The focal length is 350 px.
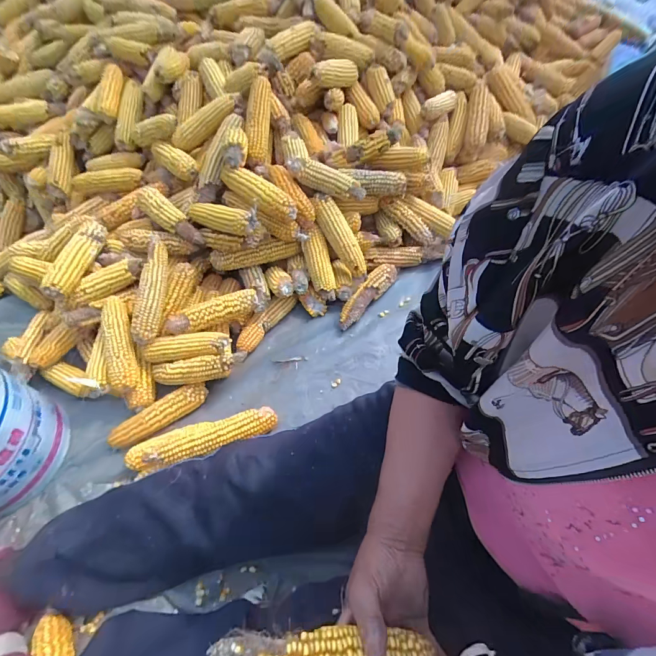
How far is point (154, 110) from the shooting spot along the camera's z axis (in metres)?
0.79

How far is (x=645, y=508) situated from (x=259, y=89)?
2.539 feet

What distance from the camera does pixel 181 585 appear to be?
1.750 ft

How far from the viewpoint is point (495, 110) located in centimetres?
91.3

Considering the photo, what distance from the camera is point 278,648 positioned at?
284 millimetres

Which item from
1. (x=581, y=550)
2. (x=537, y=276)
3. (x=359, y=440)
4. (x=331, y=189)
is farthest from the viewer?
(x=331, y=189)

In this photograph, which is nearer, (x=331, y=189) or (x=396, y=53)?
(x=331, y=189)

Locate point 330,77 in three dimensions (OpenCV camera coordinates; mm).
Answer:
(5, -538, 755)

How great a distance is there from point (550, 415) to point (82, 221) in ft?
2.89

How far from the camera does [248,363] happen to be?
2.388 ft

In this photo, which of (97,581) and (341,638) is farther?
(97,581)

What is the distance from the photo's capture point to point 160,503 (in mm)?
501

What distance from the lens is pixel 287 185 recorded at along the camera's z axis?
0.70 meters

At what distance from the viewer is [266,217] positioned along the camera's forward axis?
27.67 inches

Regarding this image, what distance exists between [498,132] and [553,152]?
854 mm

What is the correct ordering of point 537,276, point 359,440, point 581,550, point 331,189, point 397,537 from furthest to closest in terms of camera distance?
1. point 331,189
2. point 359,440
3. point 397,537
4. point 581,550
5. point 537,276

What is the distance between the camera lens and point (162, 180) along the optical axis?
0.79 meters

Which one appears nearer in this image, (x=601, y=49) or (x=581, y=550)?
(x=581, y=550)

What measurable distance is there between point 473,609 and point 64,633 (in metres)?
0.56

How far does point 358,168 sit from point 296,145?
0.483ft

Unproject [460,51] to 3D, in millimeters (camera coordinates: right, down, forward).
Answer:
(354, -740, 941)

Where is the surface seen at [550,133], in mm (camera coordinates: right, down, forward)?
(126, -110, 200)
